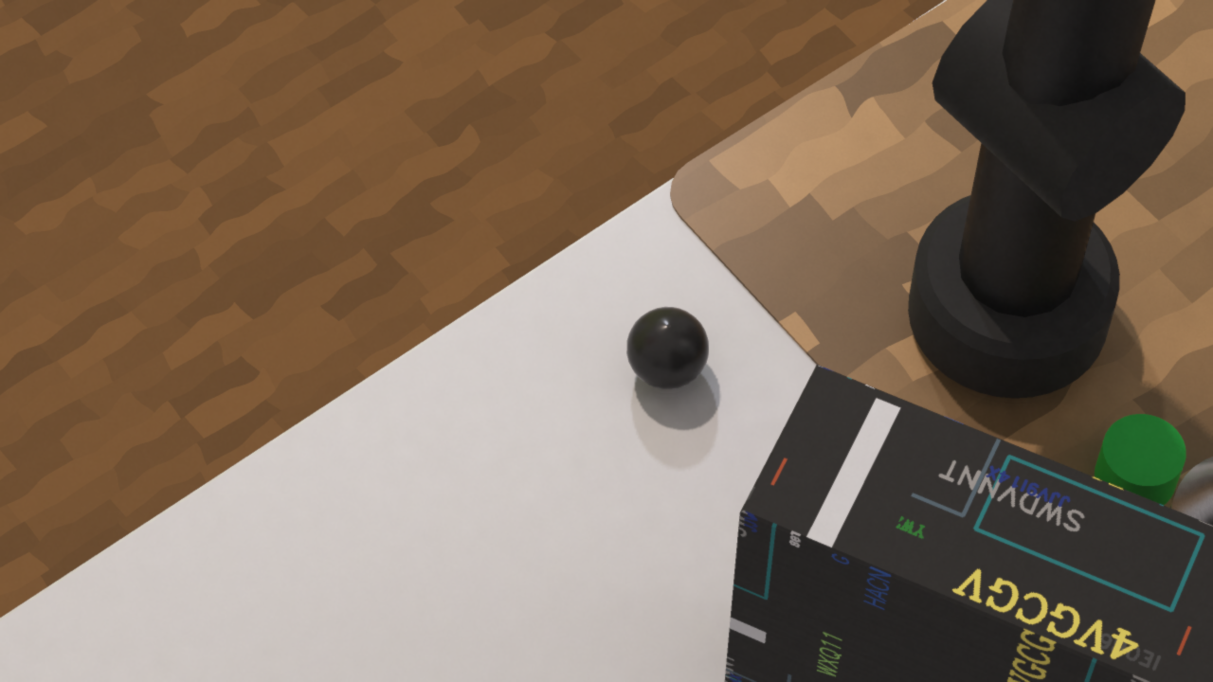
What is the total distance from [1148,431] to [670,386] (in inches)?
6.69

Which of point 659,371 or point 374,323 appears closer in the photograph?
point 659,371

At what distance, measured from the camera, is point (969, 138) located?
3.571 feet

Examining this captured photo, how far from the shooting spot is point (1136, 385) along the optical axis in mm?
1031

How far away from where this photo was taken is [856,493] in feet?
2.700

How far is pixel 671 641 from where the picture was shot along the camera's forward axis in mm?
978

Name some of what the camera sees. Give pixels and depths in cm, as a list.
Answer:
- ball (667, 348): 100.8 cm

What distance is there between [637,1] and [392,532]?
110.7 cm

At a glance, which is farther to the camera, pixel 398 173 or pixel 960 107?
pixel 398 173

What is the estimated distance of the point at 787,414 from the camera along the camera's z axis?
3.365ft

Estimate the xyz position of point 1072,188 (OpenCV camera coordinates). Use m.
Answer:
(0.150, -0.049, 0.907)

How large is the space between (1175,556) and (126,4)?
137.8 cm

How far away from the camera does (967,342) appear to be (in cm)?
100.3

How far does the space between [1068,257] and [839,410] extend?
175 millimetres

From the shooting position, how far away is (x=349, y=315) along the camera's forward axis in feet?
6.282

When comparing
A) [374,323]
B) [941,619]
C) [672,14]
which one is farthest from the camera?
[672,14]

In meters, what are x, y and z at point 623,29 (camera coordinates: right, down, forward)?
(0.012, -0.225, 2.043)

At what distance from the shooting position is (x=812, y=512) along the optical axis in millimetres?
820
